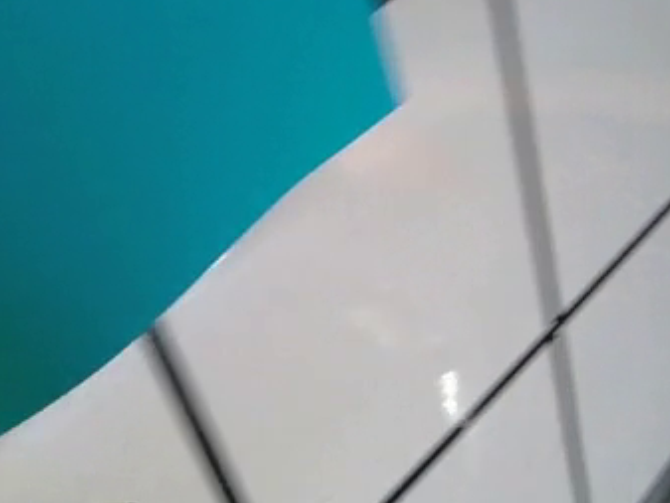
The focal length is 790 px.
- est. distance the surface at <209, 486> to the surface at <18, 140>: 68 millimetres
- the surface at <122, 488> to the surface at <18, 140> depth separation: 22 millimetres
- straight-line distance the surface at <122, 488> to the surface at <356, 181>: 68 millimetres
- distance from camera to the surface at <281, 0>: 127 millimetres
